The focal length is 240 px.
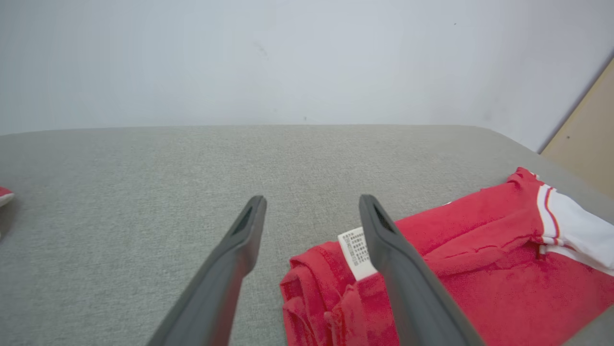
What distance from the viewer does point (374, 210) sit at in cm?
8.9

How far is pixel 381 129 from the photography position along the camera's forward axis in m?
0.429

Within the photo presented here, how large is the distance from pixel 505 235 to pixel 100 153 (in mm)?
446

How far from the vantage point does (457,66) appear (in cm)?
73.2

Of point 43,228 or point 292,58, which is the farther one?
point 292,58

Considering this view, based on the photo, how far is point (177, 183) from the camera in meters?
0.244

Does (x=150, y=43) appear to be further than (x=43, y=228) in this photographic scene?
Yes

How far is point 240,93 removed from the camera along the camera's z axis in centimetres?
59.4

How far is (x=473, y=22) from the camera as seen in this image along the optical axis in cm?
65.8

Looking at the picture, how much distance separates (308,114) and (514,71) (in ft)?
2.533

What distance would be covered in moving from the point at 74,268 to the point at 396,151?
0.372m

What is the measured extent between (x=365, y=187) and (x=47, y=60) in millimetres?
656

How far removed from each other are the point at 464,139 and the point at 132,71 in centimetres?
68.5

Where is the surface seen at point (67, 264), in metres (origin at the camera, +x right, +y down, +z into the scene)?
(-0.172, 0.072, 0.162)

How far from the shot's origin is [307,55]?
58.6 cm

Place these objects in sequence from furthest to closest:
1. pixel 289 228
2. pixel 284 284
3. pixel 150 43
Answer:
pixel 150 43 > pixel 289 228 > pixel 284 284

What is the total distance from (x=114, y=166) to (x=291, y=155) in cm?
20.2

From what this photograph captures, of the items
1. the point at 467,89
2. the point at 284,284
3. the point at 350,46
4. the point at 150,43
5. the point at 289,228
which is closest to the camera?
the point at 284,284

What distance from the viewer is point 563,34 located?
776mm

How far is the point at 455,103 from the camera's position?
0.817 meters

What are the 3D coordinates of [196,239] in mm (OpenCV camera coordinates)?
(-88, 60, 191)

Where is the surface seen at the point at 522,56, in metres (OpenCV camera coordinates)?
(0.751, -0.374, 0.783)

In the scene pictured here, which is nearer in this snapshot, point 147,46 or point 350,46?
point 147,46
